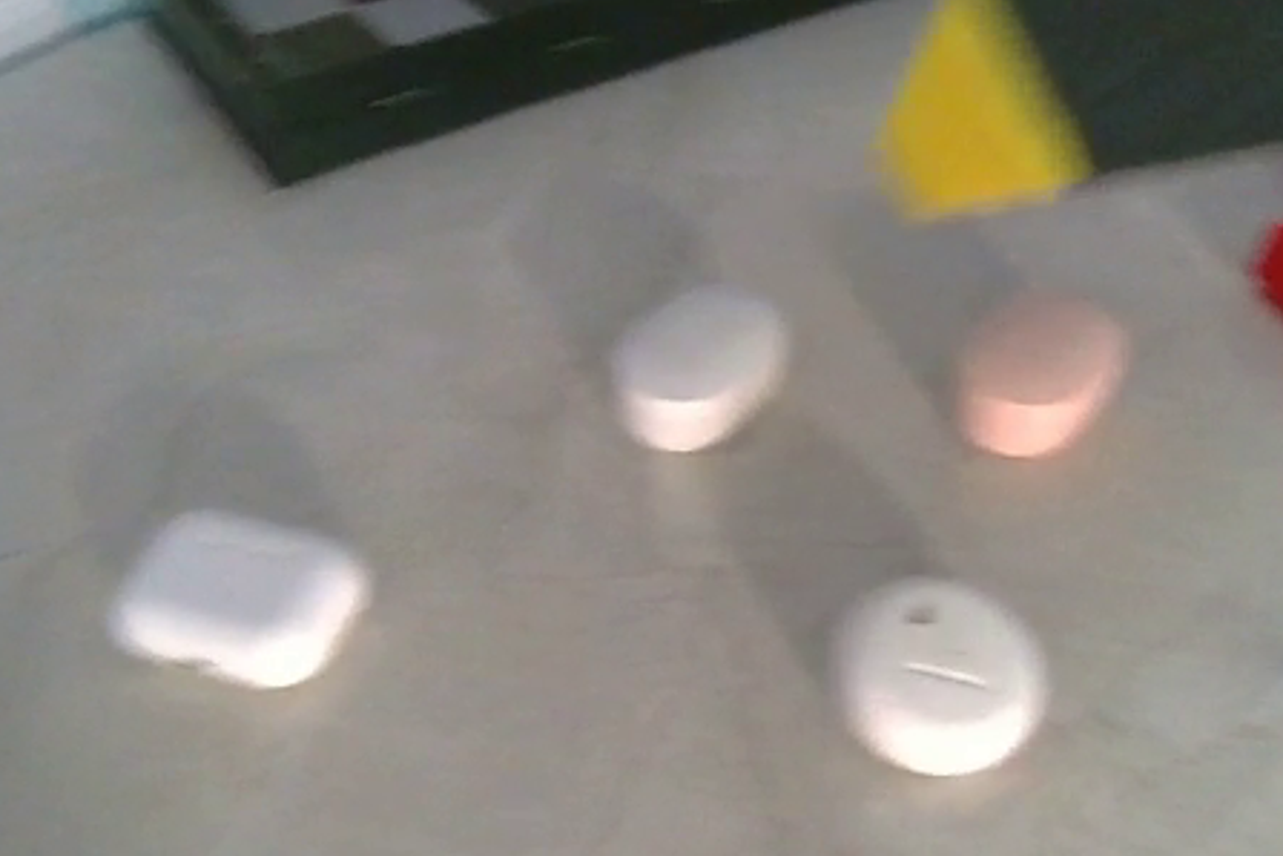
depth order the white plastic charging case at <251, 604> vs the chessboard - farther - The chessboard
the white plastic charging case at <251, 604> width - 5.7 cm
d(the white plastic charging case at <251, 604>, the chessboard at <357, 18>) - 27.9 cm
